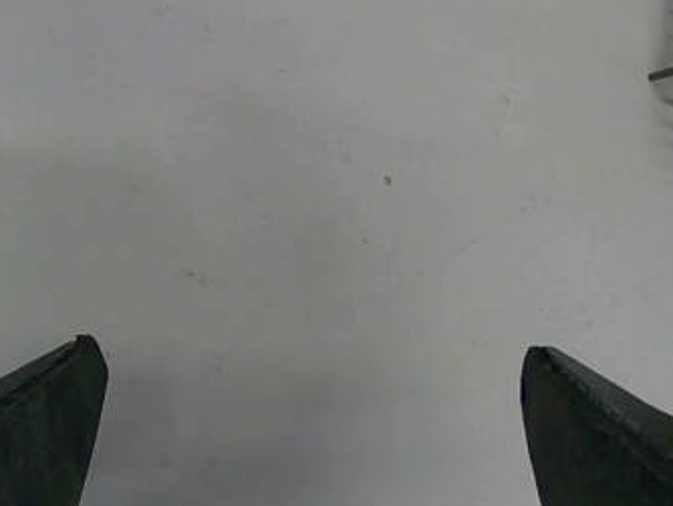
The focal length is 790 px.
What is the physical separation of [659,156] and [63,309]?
0.851 ft

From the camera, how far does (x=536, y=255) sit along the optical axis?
0.308 metres

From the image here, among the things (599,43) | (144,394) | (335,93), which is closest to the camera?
(144,394)

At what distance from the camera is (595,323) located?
322mm

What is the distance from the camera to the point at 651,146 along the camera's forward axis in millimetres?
344

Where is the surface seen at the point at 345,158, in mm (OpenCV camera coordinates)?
(3, -32, 266)

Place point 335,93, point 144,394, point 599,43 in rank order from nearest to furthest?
1. point 144,394
2. point 335,93
3. point 599,43

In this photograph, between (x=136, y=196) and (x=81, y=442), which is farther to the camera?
(x=136, y=196)

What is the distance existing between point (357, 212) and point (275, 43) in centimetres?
6.1

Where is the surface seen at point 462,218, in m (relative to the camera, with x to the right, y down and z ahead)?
(0.046, -0.012, 0.290)

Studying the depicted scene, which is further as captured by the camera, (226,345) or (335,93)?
(335,93)

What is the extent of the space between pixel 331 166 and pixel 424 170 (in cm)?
3.8

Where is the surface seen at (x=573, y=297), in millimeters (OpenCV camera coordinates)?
(95, 18, 316)

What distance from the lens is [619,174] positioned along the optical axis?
33.3 cm

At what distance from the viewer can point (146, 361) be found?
22.9cm

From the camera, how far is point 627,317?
1.090ft

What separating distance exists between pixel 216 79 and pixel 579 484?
0.564 feet

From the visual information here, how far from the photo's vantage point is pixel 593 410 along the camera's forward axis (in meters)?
0.109

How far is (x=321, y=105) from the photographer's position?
0.262 meters

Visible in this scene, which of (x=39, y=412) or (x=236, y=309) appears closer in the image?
(x=39, y=412)

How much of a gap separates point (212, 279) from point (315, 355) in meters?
0.043

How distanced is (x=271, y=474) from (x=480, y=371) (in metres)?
0.090

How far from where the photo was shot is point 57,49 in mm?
220
